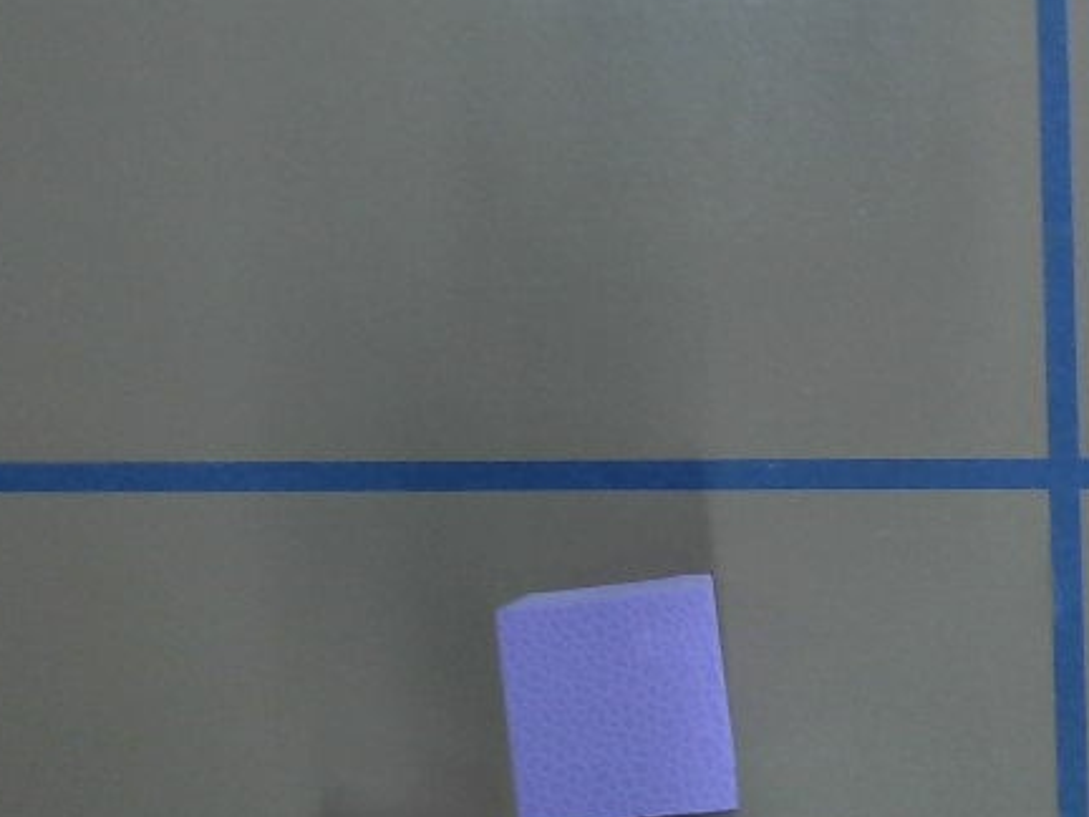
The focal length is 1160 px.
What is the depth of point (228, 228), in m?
0.394
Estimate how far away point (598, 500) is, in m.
0.384
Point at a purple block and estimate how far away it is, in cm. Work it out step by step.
Pixel: (613, 669)
Edges: (507, 717), (725, 690)
Size in pixels = sqrt((725 - 507)**2 + (717 - 690)**2) = 220 px
Actual size ~ 6.1 cm
Distance from the camera = focal length * actual size / size in pixels = 1160 * 6.1 / 220 = 32.2 cm
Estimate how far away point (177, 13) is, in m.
0.398
